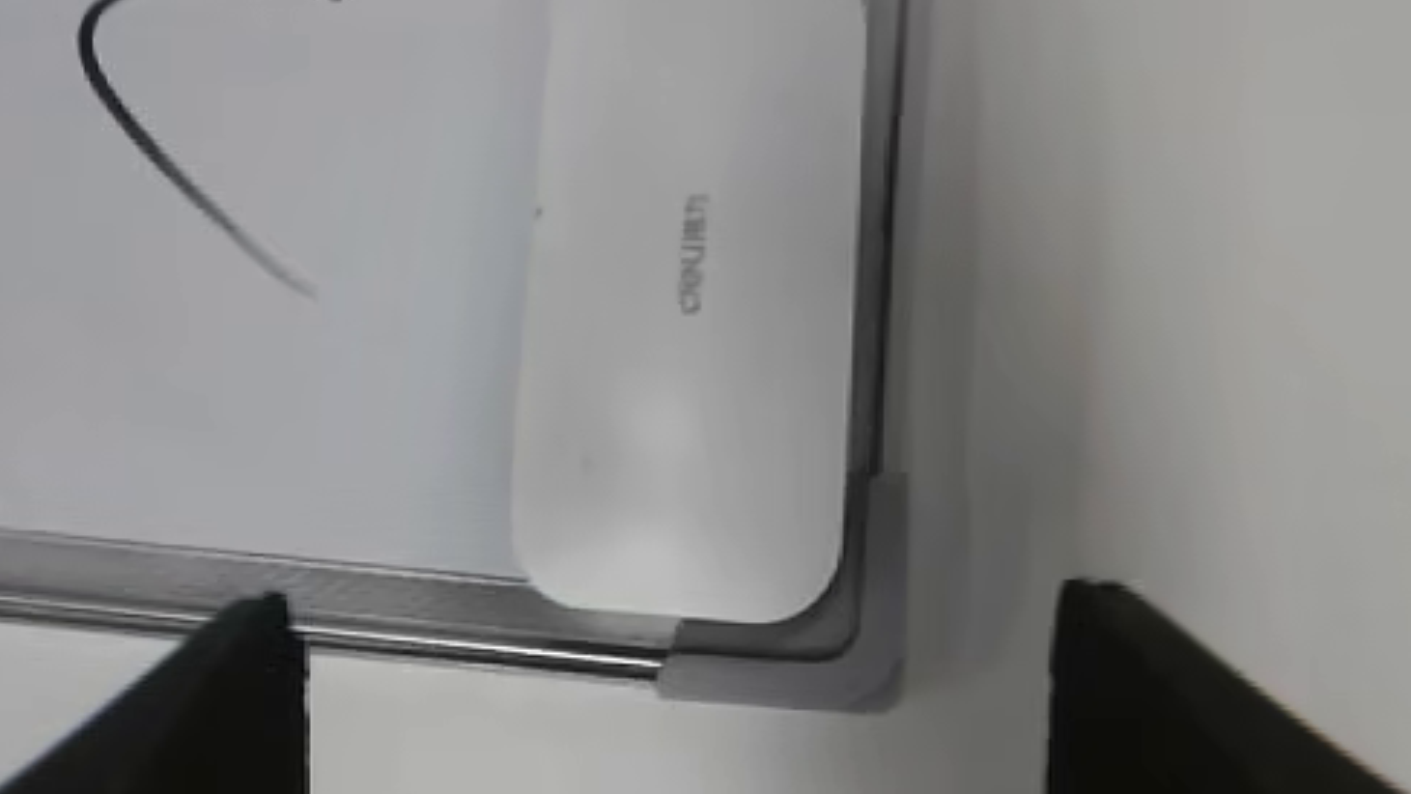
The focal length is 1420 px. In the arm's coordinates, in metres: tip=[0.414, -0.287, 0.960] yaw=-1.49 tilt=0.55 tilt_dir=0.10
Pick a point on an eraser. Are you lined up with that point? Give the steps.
Eraser: pixel (691, 279)
Spot straight below the gripper: (669, 623)
Offset right in the picture: about 0.005 m
Offset up in the picture: about 0.066 m
Picture right, in the arm's axes = (cos(yaw), sin(yaw)) = (cos(-1.49), sin(-1.49)) = (0.081, -0.997)
Picture up, in the arm's axes = (-sin(yaw), cos(yaw)) = (0.997, 0.081)
Move = offset right * picture right + offset up * picture up = 0.005 * (0.081, -0.997) + 0.066 * (0.997, 0.081) = (0.066, 0.000) m
Target = tip + move = (0.414, -0.287) + (0.066, 0.000) = (0.480, -0.287) m
Length of the move = sqrt(0.066^2 + 0.000^2) = 0.066 m
Lined up (within 0.02 m)? 0.066 >= 0.02, so no
